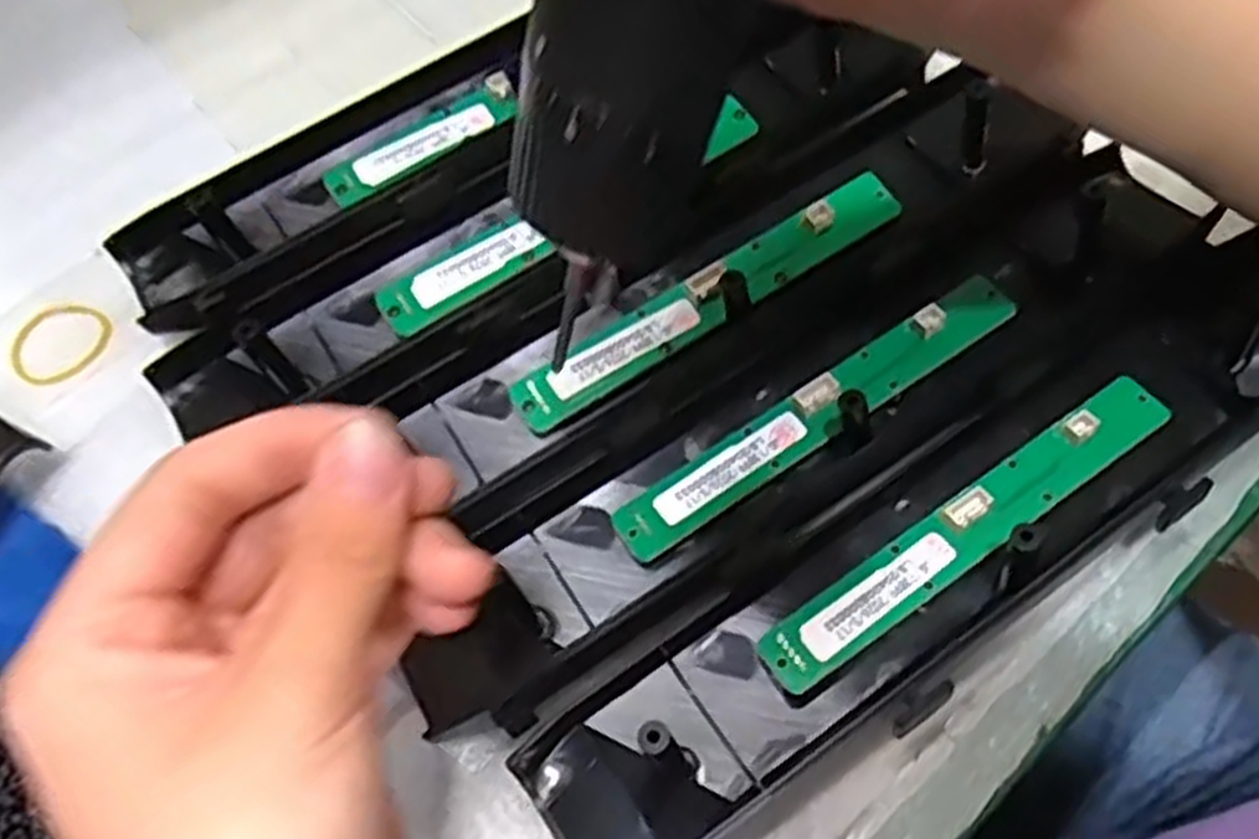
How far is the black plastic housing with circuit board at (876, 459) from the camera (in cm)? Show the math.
Edges: (426, 737), (1124, 170)
Actual size: about 26.6 cm
Apparent size = sqrt((1124 - 426)^2 + (737 - 170)^2) = 899 px
Focal length: about 980 px
Depth = focal length * actual size / apparent size = 980 * 26.6 / 899 = 29.0 cm
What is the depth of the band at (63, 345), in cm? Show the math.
Edges: (10, 344), (108, 344)
Actual size: about 3.2 cm
Apparent size = 108 - 10 = 98 px
Depth = focal length * actual size / apparent size = 980 * 3.2 / 98 = 32.0 cm
